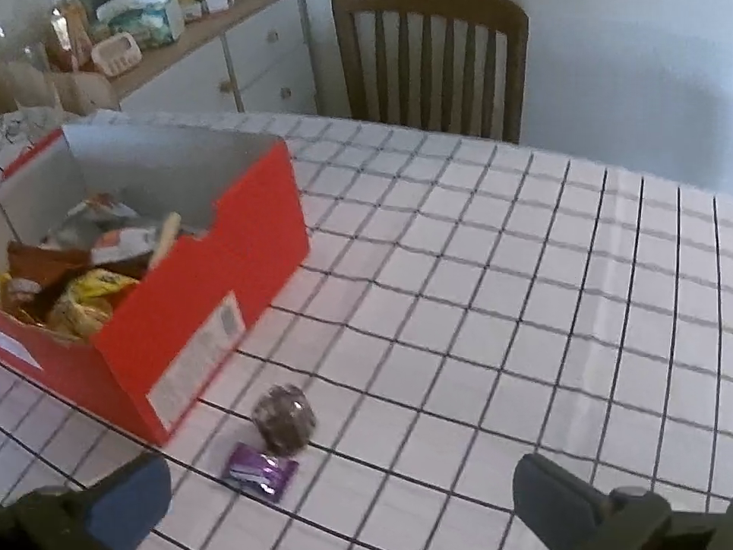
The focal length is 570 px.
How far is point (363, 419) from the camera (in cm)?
34.2
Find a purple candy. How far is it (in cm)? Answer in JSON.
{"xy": [252, 469], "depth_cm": 31.7}
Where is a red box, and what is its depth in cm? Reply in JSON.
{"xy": [214, 168], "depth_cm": 43.3}
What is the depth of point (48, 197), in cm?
49.3
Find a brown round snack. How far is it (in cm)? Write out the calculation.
Pixel: (282, 415)
Endpoints: (270, 390), (299, 450)
Size in the image = √((299 − 270)² + (450 − 390)²) = 67 px
Actual size ≈ 3.9 cm
Distance = focal length × actual size / size in the image = 570 × 3.9 / 67 = 33.2 cm
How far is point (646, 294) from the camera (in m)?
0.379
